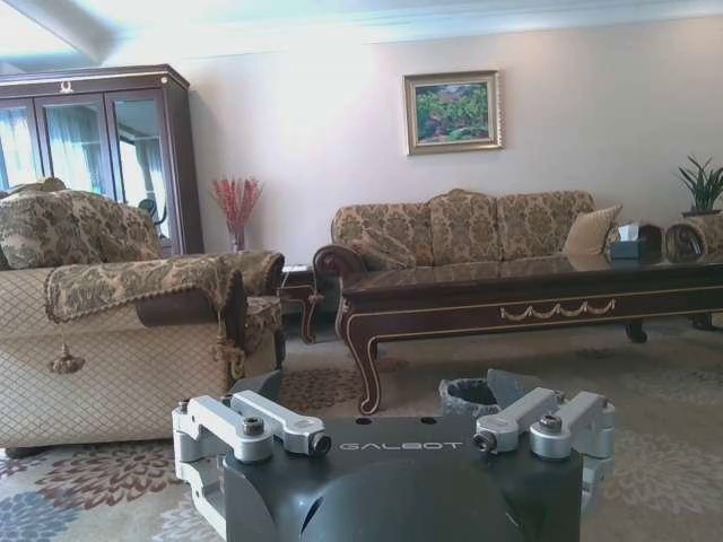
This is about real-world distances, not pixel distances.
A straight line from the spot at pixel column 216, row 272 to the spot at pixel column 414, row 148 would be 2.65 m long.
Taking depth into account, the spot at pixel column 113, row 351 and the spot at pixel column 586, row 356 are 2.16 m apart.
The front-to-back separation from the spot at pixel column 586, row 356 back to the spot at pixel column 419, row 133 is 1.39 m.
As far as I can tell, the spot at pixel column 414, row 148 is 3.69 m from the camera.
